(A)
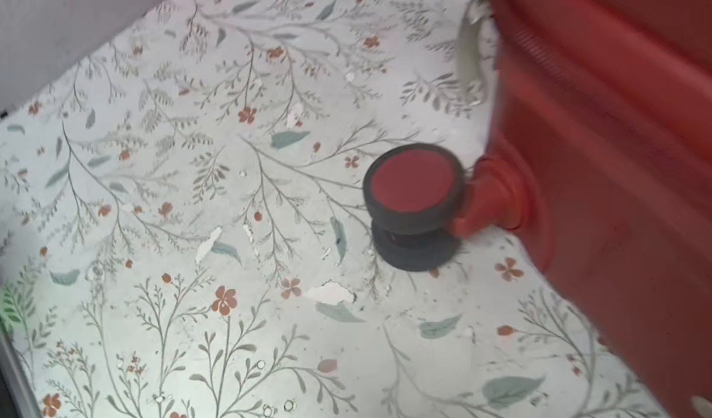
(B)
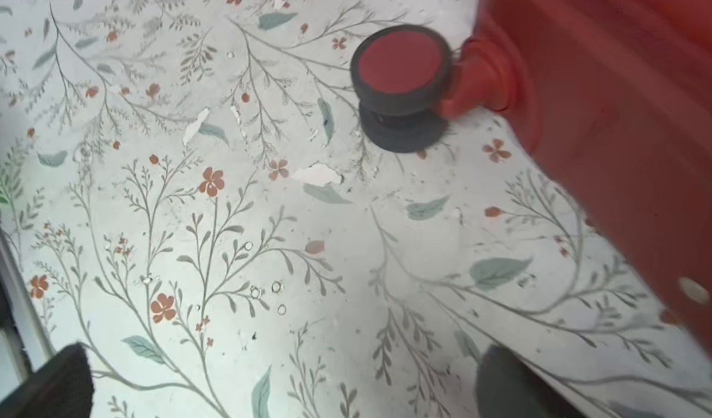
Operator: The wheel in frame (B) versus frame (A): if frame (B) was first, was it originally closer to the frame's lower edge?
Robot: no
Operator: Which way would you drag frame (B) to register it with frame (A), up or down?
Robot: down
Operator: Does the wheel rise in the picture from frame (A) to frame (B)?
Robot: yes
